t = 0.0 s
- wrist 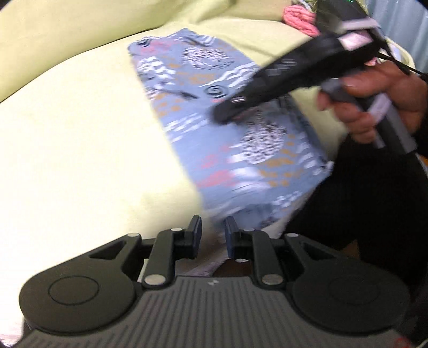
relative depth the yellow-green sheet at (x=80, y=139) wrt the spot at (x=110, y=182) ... 1.3 inches
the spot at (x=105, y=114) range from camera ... 10.2 inches
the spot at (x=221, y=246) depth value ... 6.8 inches
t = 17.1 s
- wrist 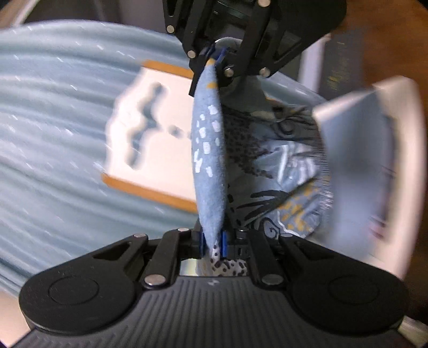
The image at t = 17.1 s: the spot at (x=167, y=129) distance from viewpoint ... 22.6 inches
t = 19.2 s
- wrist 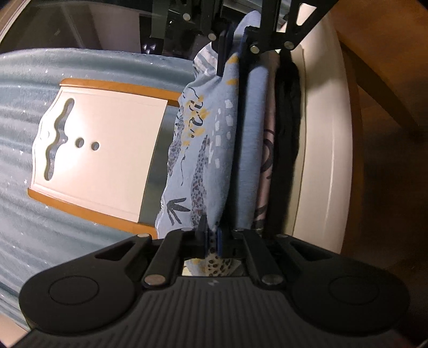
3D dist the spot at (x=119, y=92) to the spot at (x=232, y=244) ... 20.0 inches
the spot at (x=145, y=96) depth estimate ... 18.3 inches
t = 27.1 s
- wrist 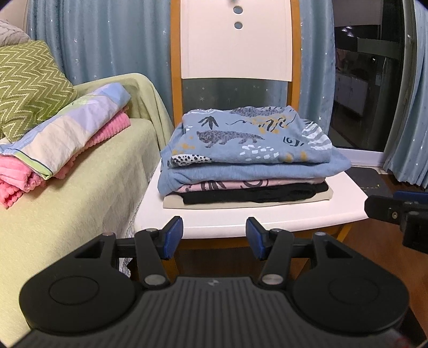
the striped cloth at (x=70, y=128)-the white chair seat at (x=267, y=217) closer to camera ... the white chair seat
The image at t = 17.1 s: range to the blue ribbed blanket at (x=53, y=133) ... 23.3 inches
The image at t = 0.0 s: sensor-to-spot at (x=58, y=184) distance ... 7.7 inches
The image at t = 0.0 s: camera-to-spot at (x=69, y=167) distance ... 8.2 inches
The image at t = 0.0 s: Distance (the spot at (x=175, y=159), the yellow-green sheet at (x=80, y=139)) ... 6.0 inches
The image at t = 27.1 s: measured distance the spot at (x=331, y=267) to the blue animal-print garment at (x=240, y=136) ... 9.5 inches
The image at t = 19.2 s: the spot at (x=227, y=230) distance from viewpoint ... 4.3 inches
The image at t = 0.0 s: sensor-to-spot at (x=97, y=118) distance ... 10.1 inches
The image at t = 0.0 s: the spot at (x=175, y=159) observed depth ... 8.6 inches
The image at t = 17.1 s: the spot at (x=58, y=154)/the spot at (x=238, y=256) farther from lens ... the spot at (x=58, y=154)
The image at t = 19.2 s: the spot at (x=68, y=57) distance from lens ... 23.6 inches
